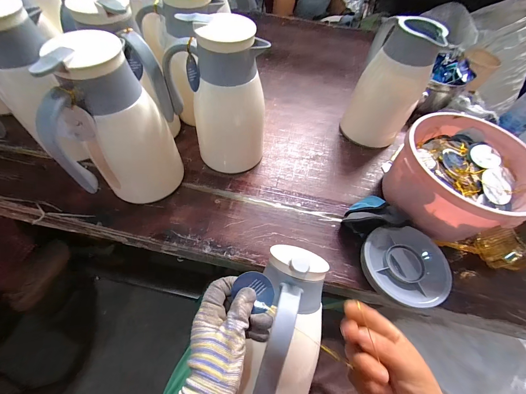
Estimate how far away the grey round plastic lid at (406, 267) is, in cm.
40.9
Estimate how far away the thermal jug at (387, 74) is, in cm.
54.7
